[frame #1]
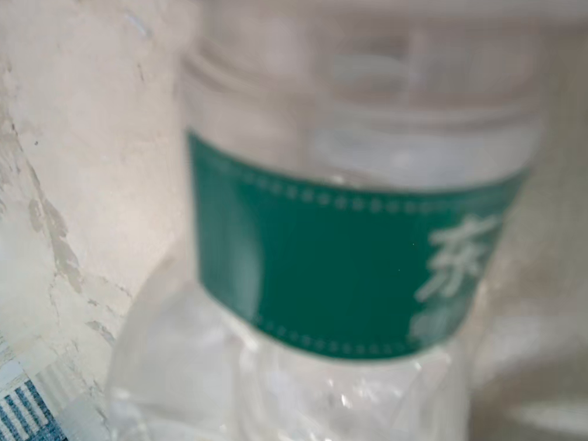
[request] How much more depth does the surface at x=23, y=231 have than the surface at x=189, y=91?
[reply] 141 millimetres
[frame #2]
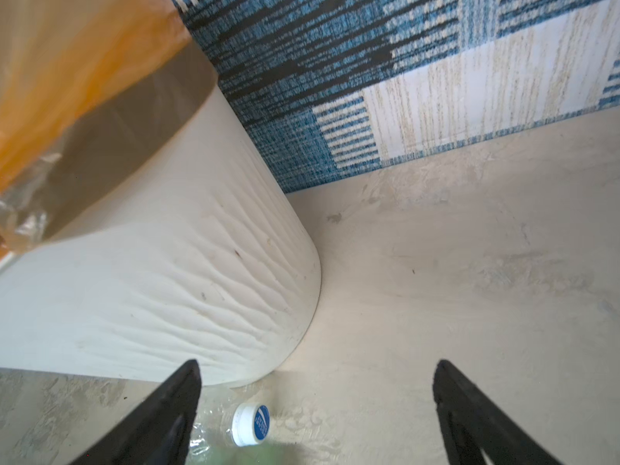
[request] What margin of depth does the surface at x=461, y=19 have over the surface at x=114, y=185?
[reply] 141 millimetres
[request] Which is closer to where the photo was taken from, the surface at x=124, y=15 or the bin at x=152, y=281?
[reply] The surface at x=124, y=15
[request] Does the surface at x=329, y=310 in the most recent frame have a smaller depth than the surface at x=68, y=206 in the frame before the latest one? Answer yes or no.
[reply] No
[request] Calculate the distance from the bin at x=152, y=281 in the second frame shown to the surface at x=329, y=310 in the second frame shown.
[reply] 197 millimetres
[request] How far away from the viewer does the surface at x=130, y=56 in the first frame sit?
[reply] 108 millimetres
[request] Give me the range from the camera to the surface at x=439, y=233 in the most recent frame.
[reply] 292 millimetres
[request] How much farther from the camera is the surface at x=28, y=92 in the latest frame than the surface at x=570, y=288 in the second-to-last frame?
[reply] 25 millimetres
